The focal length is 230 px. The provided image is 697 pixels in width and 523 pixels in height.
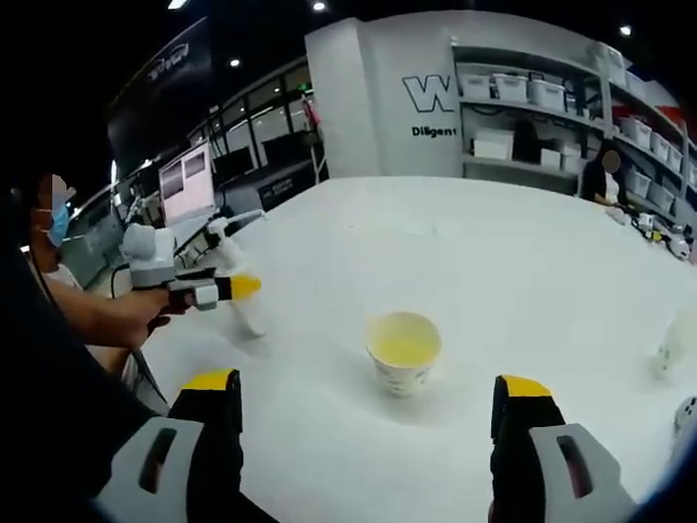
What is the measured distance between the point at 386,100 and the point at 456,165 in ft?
3.84

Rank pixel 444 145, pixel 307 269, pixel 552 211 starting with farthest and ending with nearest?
pixel 444 145 → pixel 552 211 → pixel 307 269

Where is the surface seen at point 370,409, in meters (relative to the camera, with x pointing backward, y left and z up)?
(-0.230, -0.014, -0.160)

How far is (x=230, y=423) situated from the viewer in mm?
61

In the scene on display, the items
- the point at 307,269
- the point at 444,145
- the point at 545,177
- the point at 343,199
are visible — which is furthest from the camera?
the point at 444,145

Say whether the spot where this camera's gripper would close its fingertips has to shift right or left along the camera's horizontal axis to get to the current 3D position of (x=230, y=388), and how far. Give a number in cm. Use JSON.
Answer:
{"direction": "left", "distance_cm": 6.6}

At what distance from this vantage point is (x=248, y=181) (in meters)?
2.28

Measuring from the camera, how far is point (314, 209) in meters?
0.84

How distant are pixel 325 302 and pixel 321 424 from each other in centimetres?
21.6

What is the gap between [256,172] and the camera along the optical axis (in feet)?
8.97

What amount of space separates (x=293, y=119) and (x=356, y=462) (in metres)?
4.15

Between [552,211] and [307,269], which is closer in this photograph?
[307,269]

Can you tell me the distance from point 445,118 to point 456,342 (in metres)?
2.76

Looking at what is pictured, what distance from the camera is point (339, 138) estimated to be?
2516 millimetres

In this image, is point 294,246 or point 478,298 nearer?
point 478,298

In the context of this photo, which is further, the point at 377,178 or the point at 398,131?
the point at 398,131

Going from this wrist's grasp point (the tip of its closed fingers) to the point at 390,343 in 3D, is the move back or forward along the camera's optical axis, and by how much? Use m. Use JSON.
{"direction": "forward", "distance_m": 0.112}

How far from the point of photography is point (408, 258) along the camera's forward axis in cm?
46.8

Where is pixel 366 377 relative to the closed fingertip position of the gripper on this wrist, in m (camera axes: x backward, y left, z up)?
(-0.140, 0.002, -0.080)

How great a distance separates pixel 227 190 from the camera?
2.27m

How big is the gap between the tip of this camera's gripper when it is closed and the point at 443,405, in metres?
0.16

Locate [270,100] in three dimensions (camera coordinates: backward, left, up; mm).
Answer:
(-3001, 1539, 2952)

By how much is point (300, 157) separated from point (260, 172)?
1.814ft

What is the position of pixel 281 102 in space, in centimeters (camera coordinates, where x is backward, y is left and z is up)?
(-299.3, 131.2, 283.4)

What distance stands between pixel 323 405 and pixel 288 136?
130.09 inches

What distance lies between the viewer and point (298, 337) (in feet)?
1.11

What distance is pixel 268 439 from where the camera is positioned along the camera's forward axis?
0.20m
